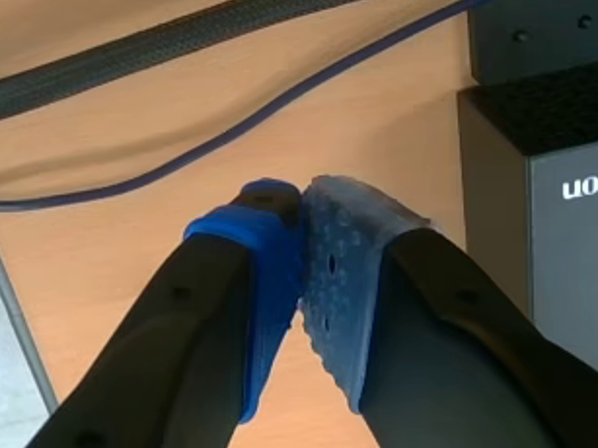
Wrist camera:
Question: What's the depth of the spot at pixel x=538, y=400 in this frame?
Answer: 8cm

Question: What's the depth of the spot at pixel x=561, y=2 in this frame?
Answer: 34cm

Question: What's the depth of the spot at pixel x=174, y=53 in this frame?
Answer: 30cm

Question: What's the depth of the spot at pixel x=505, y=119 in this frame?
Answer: 32cm

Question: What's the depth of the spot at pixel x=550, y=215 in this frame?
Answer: 31cm

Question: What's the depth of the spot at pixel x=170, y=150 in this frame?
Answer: 35cm

